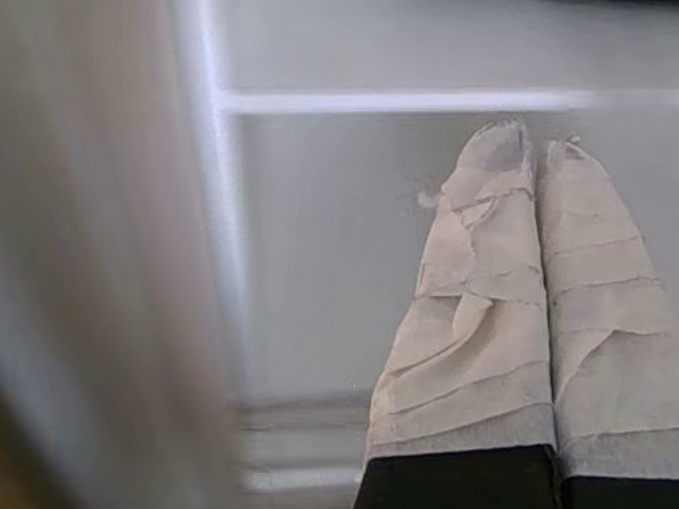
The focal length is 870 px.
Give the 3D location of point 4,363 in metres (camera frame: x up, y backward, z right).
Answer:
(-0.064, -0.553, -0.198)

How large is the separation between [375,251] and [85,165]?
0.587 metres

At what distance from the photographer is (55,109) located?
0.391 metres

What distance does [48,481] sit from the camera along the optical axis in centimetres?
72.2

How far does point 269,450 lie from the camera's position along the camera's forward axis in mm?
879

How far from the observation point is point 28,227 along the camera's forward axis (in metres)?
0.447

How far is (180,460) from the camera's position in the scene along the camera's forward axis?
29.48 inches

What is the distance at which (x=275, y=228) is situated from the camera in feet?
3.262

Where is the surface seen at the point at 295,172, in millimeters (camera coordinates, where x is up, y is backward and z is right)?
(98, -1029, -50)

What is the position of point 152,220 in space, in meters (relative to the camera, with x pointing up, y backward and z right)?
(0.019, -0.474, -0.097)

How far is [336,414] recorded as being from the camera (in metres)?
0.901

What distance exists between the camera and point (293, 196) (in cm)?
101.4

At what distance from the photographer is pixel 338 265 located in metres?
0.978

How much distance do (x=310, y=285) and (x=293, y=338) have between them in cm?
6.2

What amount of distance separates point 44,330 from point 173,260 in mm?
86
